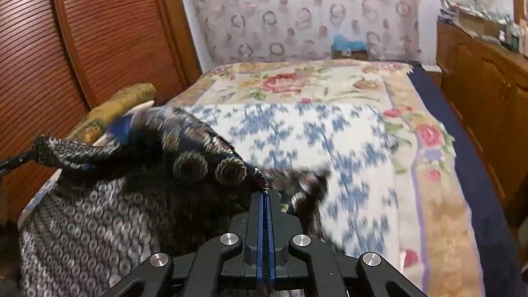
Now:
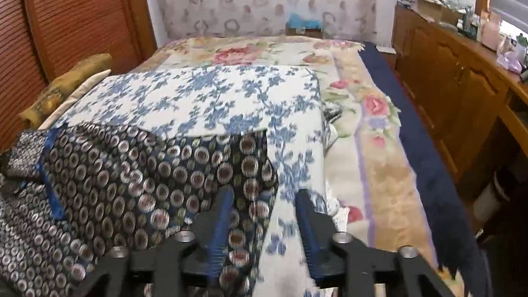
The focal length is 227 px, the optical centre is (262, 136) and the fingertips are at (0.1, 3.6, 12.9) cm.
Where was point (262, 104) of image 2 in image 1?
[329, 155]
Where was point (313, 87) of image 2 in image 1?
[381, 133]
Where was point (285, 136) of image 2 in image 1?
[358, 199]
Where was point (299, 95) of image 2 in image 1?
[368, 143]
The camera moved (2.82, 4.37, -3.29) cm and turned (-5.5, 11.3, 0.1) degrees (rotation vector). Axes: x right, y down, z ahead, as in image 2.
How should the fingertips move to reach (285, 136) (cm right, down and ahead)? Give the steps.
Match in image 1: (358, 199)
Lens distortion: too large to triangulate
Depth by eye ≈ 27.1 cm
Right of the camera = (x − centre x) × depth / focal length = (285 − 262) × 27.1 / 227 = 2.7 cm
Down from the camera = (y − centre y) × depth / focal length = (136 − 136) × 27.1 / 227 = 0.0 cm
From the fingertips = (right, down, depth) − fingertips = (2.7, 0.0, 27.1) − (0.1, 3.6, 12.9) = (2.6, -3.6, 14.2) cm
Would the fingertips close on that exact spot? no
